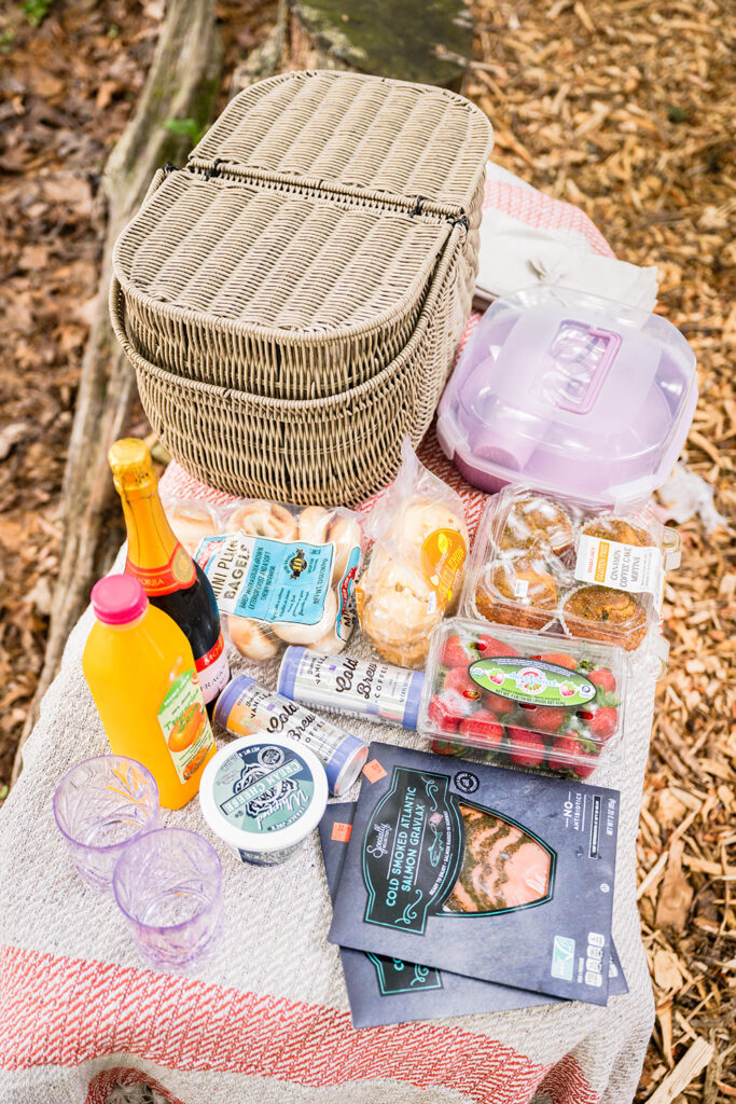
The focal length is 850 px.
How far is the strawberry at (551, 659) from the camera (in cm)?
99.6
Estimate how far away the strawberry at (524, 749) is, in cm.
96.1
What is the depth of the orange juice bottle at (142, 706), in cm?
81.1
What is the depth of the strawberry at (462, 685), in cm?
98.1
